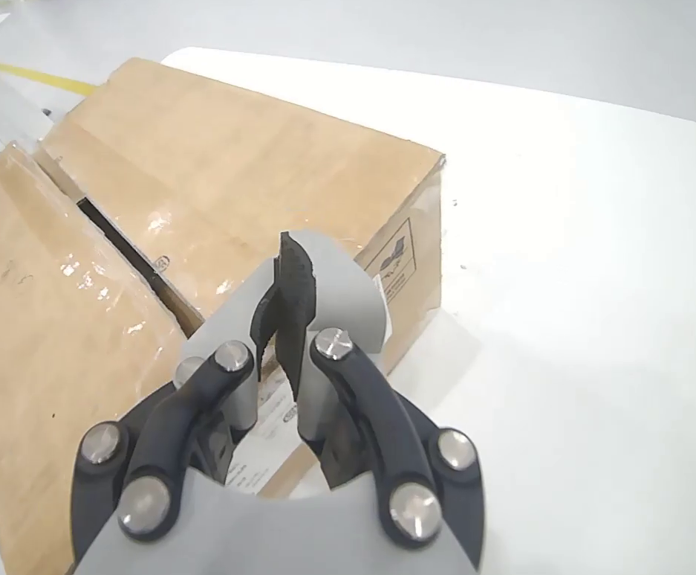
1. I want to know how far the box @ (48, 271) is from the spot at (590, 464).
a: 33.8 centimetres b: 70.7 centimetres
a
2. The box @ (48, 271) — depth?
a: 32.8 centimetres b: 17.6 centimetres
b
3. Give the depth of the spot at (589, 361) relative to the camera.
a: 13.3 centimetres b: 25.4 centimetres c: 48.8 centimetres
b
